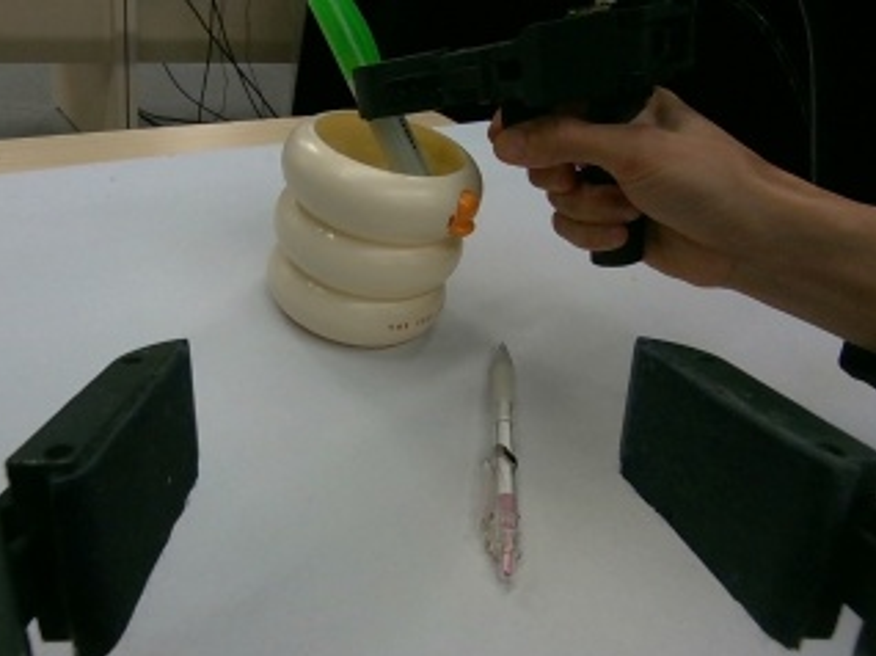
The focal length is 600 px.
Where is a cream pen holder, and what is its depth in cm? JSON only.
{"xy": [373, 224], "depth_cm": 27.1}
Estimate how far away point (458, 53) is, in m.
0.24
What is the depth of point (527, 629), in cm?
21.7
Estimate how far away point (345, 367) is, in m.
0.31
